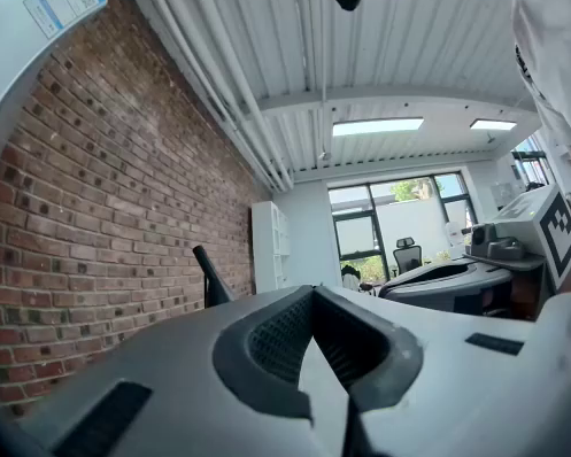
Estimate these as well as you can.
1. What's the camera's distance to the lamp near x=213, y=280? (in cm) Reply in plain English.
The lamp near x=213, y=280 appears at a camera distance of 64 centimeters.
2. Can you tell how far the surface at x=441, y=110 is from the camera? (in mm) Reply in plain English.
In camera coordinates, the surface at x=441, y=110 has a depth of 1615 millimeters.
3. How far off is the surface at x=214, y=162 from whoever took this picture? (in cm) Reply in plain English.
Seen from the camera, the surface at x=214, y=162 lies at a depth of 152 centimeters.
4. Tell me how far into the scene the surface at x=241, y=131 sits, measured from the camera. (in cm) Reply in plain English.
From the lens, the surface at x=241, y=131 is about 177 centimeters away.
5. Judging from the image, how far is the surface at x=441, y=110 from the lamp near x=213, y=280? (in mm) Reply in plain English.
Measured point to point, the surface at x=441, y=110 and the lamp near x=213, y=280 are 3391 millimeters apart.
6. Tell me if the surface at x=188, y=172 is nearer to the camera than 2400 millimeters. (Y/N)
Y.
